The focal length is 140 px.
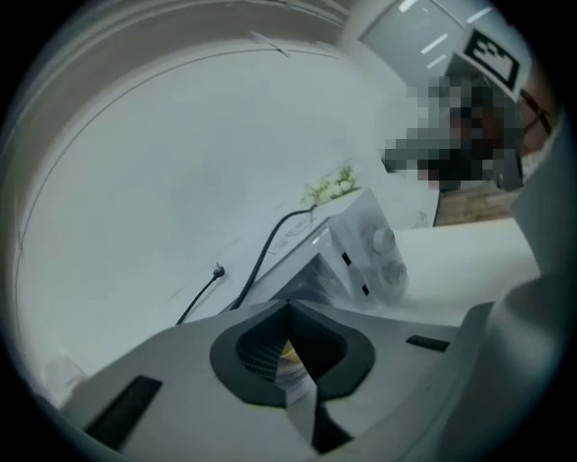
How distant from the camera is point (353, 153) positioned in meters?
0.686

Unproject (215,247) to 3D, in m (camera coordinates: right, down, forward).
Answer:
(-0.249, 0.056, 0.425)

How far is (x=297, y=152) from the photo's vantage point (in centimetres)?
56.3

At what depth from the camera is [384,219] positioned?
200 mm

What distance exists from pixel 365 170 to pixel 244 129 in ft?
2.210

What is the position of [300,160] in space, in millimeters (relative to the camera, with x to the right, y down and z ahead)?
(49, -316, 564)

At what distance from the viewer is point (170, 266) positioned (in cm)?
36.7

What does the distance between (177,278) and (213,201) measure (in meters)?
0.294

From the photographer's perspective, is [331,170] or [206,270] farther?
[331,170]

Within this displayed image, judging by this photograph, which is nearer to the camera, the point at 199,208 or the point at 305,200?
the point at 199,208

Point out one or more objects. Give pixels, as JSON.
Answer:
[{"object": "container", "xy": [288, 353]}]

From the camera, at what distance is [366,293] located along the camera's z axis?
0.713 ft

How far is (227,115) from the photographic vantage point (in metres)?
0.474

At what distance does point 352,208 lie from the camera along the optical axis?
17.8cm

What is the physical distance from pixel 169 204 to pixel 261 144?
42.6 cm

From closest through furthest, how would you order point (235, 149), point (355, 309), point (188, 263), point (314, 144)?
point (355, 309)
point (188, 263)
point (235, 149)
point (314, 144)

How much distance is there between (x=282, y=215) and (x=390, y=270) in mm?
394

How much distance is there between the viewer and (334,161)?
2.056 feet
